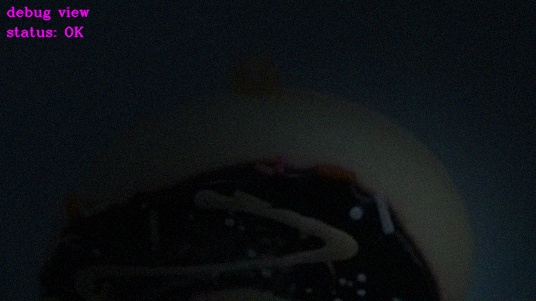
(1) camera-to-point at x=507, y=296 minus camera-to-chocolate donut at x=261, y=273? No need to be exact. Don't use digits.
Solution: Fifty-seven millimetres
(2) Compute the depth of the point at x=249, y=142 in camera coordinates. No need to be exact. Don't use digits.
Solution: Seventy-seven millimetres
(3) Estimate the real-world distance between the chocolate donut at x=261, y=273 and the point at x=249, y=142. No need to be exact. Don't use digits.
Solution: Twenty millimetres
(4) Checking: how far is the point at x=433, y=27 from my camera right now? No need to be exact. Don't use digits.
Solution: One hundred thirty-eight millimetres
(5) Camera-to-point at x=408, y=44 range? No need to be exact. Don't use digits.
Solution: One hundred forty millimetres
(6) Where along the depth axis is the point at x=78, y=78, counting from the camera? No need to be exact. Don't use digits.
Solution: One hundred fifty-four millimetres
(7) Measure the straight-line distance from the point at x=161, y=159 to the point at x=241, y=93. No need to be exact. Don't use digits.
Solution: Sixteen millimetres
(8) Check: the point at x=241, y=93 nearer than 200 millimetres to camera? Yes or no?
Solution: Yes
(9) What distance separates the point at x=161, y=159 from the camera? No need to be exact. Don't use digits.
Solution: Eighty millimetres
